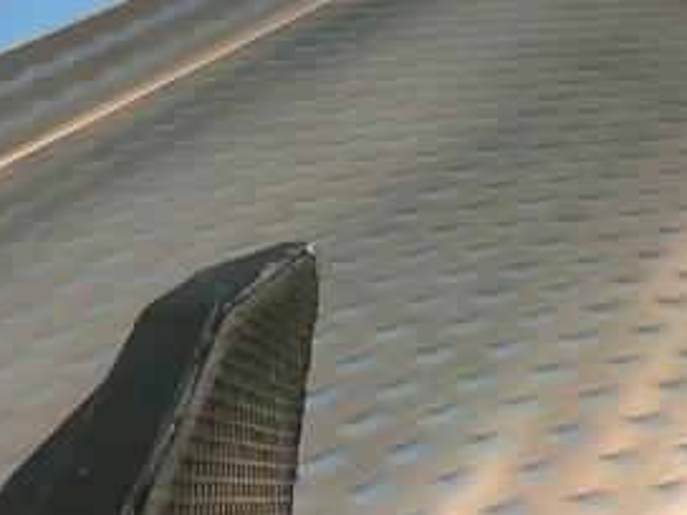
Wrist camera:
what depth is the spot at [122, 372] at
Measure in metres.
About 0.080 metres.
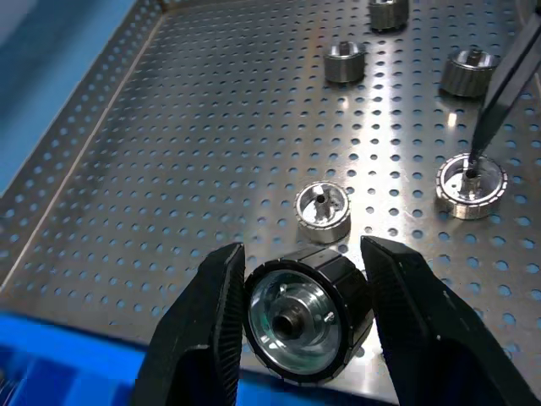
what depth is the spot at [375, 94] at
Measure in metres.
About 0.328 metres.
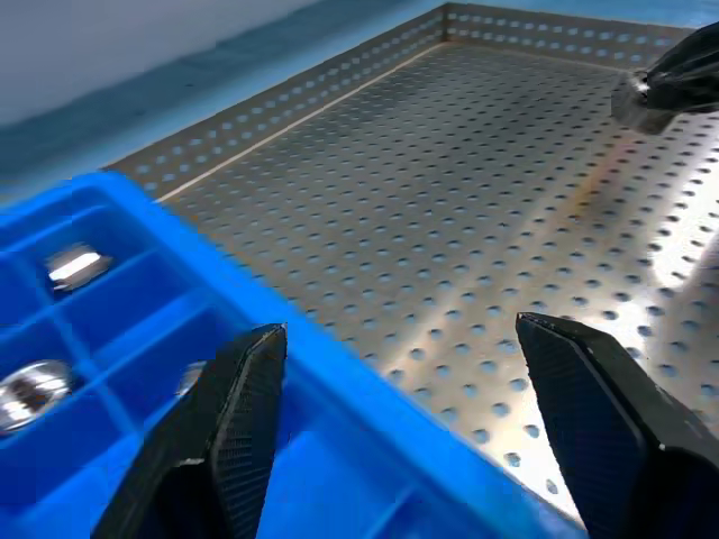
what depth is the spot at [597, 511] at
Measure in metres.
About 0.073 metres.
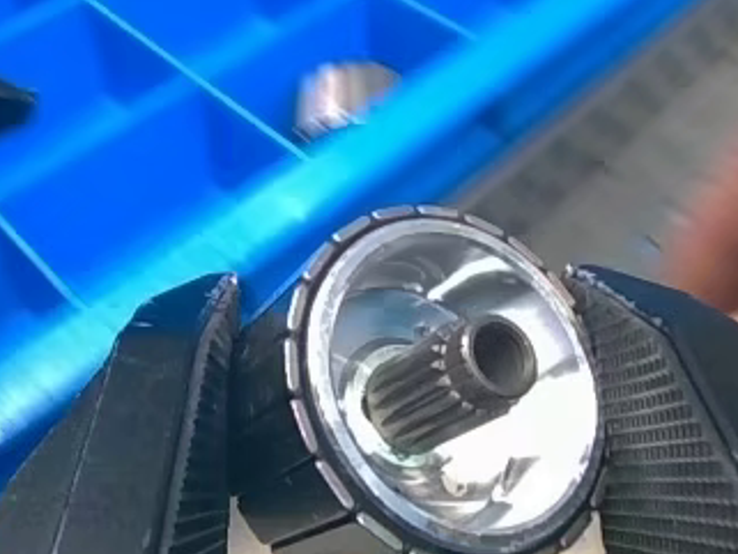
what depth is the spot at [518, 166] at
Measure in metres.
About 0.192 metres.
